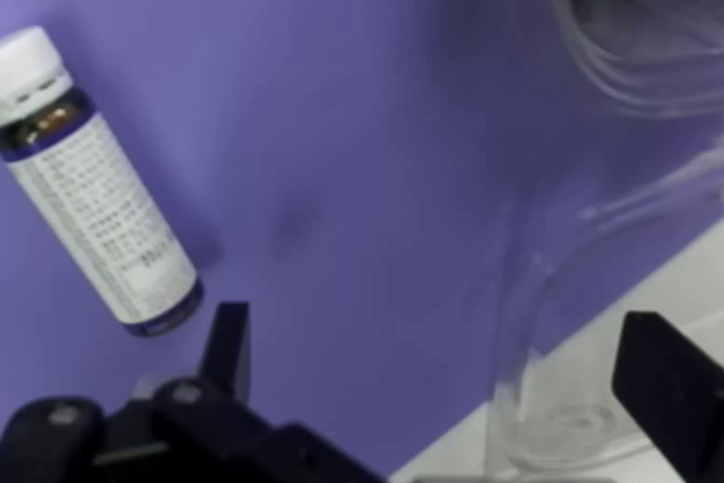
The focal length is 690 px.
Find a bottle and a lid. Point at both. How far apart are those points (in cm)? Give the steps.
Bottle: pixel (58, 148), depth ~ 15.3 cm
Lid: pixel (8, 68), depth ~ 14.6 cm
Difference across the image ~ 1.8 cm
Depth difference = 15.3 - 14.6 = 0.7 cm
Total distance = sqrt(difference across the image**2 + depth difference**2) = sqrt(1.8**2 + 0.7**2) = 1.9 cm
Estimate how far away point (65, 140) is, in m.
0.153
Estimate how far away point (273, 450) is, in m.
0.093
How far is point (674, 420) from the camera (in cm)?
13.6
